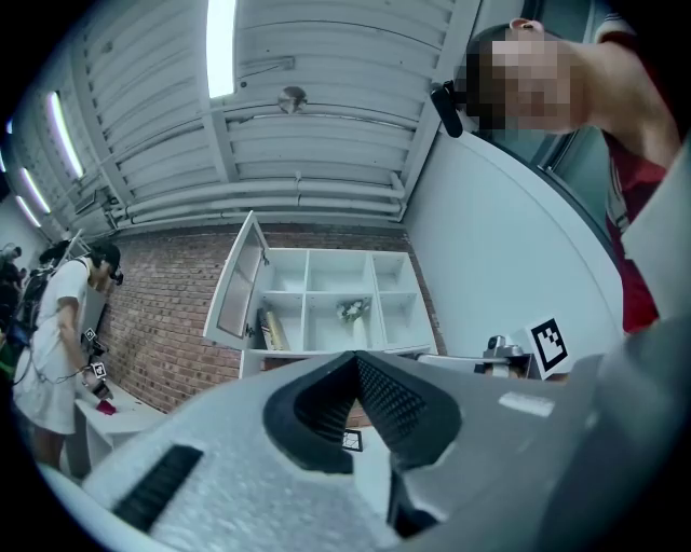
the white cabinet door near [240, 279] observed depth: 66.4 cm
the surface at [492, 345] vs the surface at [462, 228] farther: the surface at [462, 228]
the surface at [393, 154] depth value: 137.5 cm
